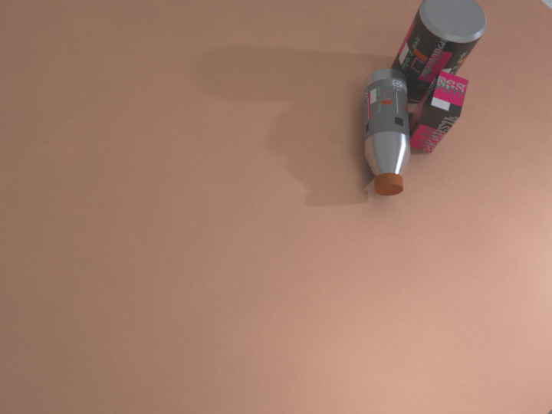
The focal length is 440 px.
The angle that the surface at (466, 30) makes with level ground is 0°.
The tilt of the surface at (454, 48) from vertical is 0°.
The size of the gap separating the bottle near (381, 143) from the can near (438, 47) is 0.3 cm.
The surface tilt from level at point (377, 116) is 41°.
